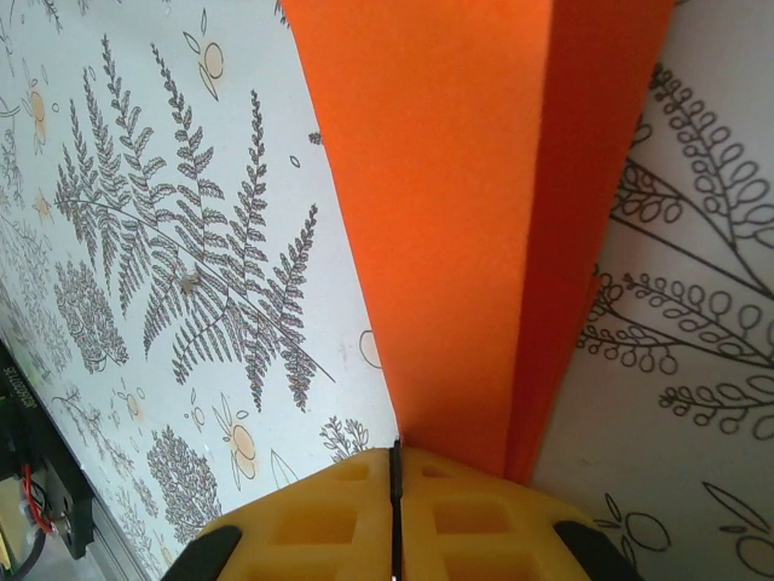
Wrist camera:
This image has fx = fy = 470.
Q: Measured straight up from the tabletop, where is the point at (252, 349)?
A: Its height is 0.000m.
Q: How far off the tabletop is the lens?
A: It's 0.064m up.
